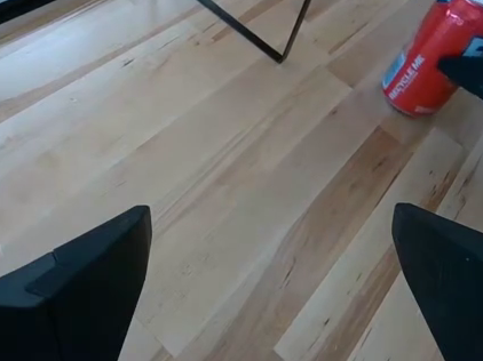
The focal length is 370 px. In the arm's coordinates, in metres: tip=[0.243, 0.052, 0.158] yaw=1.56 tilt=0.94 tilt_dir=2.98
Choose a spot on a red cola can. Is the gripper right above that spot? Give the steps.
Red cola can: pixel (469, 21)
Going straight down, the gripper lands at: (203, 322)
Error right in the picture ≈ 0.190 m
Error up in the picture ≈ 0.213 m
Picture right, in the arm's axes = (cos(yaw), sin(yaw)) = (cos(1.56), sin(1.56)) = (0.011, 1.000)
Picture up, in the arm's axes = (-sin(yaw), cos(yaw)) = (-1.000, 0.011)
Move = error right * picture right + error up * picture up = 0.190 * (0.011, 1.000) + 0.213 * (-1.000, 0.011) = (-0.211, 0.192) m
Target = tip + move = (0.243, 0.052) + (-0.211, 0.192) = (0.032, 0.244) m
Length of the move = sqrt((-0.211)^2 + 0.192^2) = 0.285 m
Lined up (within 0.02 m)? 0.285 >= 0.02, so no
